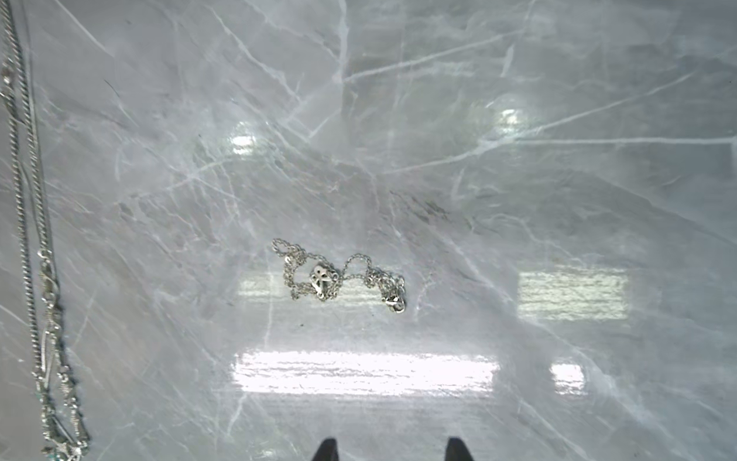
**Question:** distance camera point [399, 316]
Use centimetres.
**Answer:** Its depth is about 17.8 cm.

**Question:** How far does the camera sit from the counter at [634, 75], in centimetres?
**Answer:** 14.2 cm from the camera.

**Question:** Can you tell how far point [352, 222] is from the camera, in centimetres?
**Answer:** Approximately 17.7 cm.

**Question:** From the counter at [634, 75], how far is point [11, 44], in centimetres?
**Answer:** That's roughly 28.2 cm.

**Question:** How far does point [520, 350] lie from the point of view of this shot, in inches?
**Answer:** Close to 6.6 in.

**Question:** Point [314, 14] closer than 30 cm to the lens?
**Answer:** Yes.

